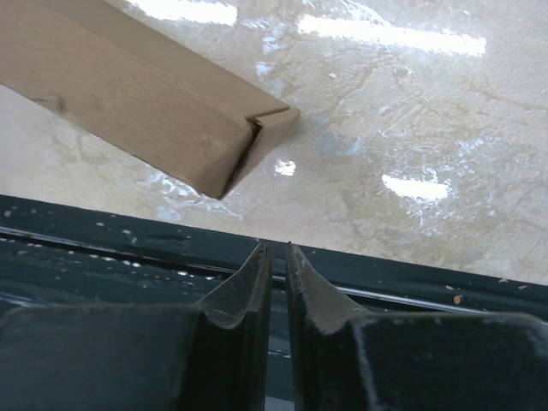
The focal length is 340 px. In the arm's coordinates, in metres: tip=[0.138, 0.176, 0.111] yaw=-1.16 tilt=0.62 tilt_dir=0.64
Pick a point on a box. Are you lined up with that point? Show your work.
Box: pixel (79, 57)
Where the gripper would land if it went straight down: (302, 196)
Offset right in the picture ≈ -0.052 m
Offset up in the picture ≈ 0.074 m
Picture right, in the arm's axes = (cos(yaw), sin(yaw)) = (cos(-1.16), sin(-1.16)) = (0.399, -0.917)
Picture up, in the arm's axes = (-sin(yaw), cos(yaw)) = (0.917, 0.399)
Move = offset right · picture right + offset up · picture up = -0.052 · (0.399, -0.917) + 0.074 · (0.917, 0.399) = (0.047, 0.077) m
Target = tip + move = (0.138, 0.176) + (0.047, 0.077) = (0.185, 0.253) m
Length of the move = √(0.047² + 0.077²) = 0.090 m
Lined up (within 0.02 m)? 0.090 ≥ 0.02, so no
